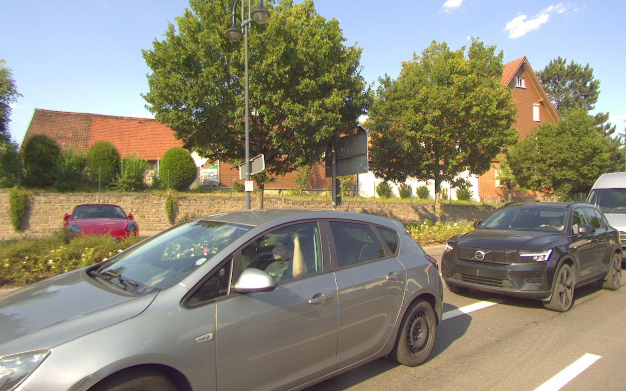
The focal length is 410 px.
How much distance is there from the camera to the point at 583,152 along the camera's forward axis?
22.9m

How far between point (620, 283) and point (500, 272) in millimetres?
3603

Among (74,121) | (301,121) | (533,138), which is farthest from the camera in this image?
(74,121)

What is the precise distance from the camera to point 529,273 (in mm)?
5805

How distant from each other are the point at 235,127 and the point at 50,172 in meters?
12.7

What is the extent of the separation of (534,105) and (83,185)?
36919mm

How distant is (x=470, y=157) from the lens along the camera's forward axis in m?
19.6

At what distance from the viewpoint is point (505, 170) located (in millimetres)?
33934

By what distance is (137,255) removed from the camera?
3.44 metres

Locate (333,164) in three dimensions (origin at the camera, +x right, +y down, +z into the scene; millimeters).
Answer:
(768, -1122, 15386)

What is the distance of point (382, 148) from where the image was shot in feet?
69.4

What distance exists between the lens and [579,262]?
6.36 metres

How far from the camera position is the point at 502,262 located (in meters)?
6.09

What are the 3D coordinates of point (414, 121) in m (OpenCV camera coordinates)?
(4.10, -2.89, 16.66)

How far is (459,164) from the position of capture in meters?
19.4

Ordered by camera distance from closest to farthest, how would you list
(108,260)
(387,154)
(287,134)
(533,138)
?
(108,260) < (287,134) < (387,154) < (533,138)

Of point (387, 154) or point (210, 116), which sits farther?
point (387, 154)

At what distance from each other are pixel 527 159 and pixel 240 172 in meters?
20.1

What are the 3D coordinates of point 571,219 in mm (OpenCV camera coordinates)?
(4307, 396, 6884)

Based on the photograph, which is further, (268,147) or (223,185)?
(223,185)

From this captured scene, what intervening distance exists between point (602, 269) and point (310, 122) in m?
7.77

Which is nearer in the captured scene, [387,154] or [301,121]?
[301,121]

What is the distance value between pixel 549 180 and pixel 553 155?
4.88ft
